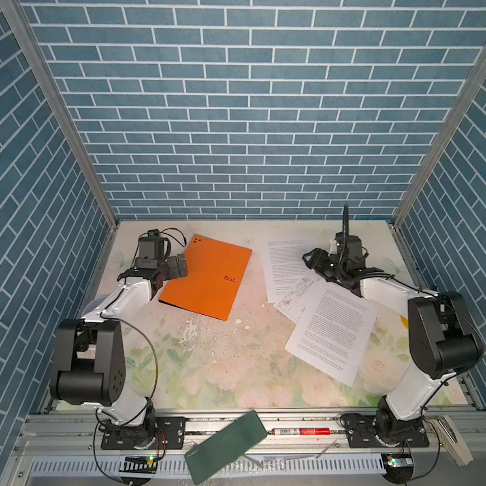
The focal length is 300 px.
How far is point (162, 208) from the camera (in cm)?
123.9
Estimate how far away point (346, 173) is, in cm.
110.5
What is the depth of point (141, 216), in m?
1.269
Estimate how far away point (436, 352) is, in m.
0.487
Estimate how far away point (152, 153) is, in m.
1.031
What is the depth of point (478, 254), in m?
0.846
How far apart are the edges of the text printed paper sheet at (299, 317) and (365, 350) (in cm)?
21.6
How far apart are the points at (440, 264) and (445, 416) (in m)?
0.475
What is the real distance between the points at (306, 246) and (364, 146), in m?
0.409
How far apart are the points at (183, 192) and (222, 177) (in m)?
0.175
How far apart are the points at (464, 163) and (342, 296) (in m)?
0.550
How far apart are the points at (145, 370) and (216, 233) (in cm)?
56.1
